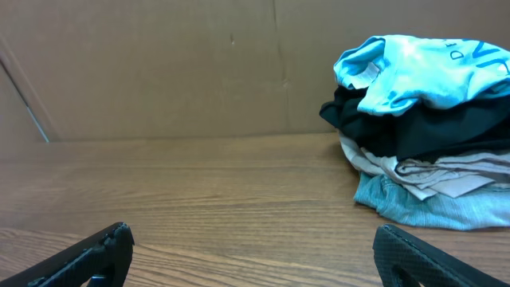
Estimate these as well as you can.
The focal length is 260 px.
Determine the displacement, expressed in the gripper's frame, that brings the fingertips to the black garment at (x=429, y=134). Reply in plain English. It's 197 millimetres right, 40 millimetres down and 196 millimetres forward in the gripper's frame.
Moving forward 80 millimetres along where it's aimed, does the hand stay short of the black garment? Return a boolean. true
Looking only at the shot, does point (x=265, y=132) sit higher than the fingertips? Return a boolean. True.
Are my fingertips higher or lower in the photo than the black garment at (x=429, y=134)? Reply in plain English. The fingertips are lower in the photo.
